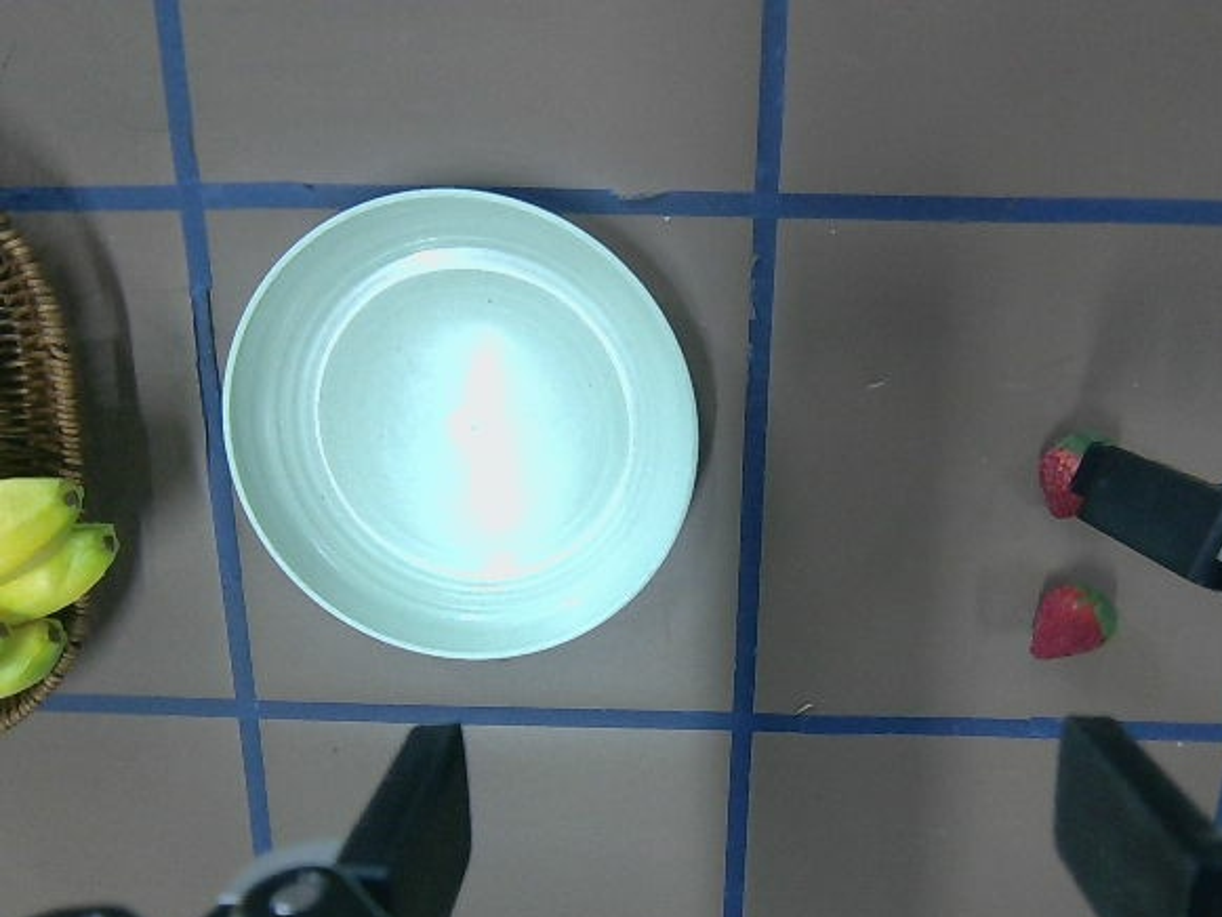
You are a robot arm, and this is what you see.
Q: From the camera's own point of view, is the small red strawberry at pixel (1077, 619) toward its left or right? Answer in JSON.
A: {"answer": "right"}
Q: If a gripper is opened to exactly fit the small red strawberry at pixel (1077, 619) and then used on the plate at pixel (459, 404), would the opening be too wide or too narrow? Answer in JSON.
A: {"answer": "too narrow"}
